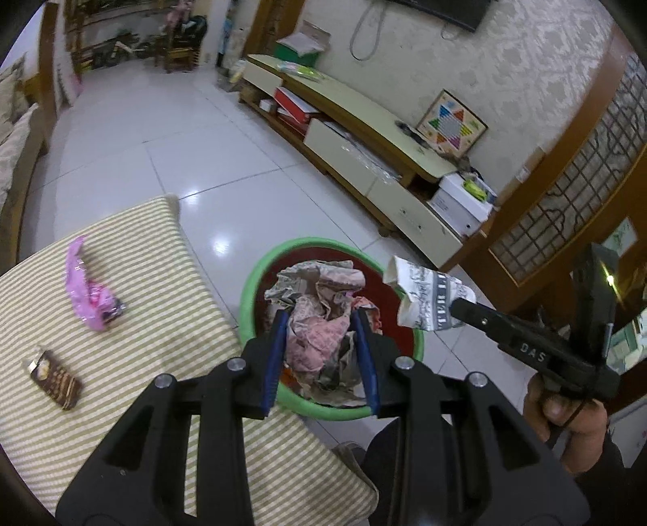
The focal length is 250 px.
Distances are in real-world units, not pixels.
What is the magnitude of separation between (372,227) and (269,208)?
498 millimetres

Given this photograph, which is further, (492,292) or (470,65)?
(492,292)

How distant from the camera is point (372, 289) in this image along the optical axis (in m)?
0.39

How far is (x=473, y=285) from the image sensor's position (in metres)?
1.20

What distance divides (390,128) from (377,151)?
0.490ft

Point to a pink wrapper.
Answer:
[91,291]

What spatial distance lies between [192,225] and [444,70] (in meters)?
1.41

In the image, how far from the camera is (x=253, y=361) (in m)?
0.08

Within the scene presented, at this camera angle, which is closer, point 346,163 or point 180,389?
point 180,389

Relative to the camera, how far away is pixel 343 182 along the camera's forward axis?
122.0 cm

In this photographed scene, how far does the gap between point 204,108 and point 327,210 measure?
4.108ft

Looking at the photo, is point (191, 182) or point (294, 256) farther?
point (191, 182)

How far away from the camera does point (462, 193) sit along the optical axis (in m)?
0.88

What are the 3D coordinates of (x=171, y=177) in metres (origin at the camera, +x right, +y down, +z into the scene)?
(-0.703, -0.359, 0.965)

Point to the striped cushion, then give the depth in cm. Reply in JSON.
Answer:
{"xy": [142, 283], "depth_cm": 25.7}

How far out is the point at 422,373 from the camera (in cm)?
6.9

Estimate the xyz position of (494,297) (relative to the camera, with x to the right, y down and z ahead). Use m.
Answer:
(0.976, 0.248, 1.144)

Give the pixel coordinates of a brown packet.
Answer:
(57, 380)

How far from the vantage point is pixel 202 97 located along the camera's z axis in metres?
1.54

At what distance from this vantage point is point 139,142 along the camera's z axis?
3.406 feet
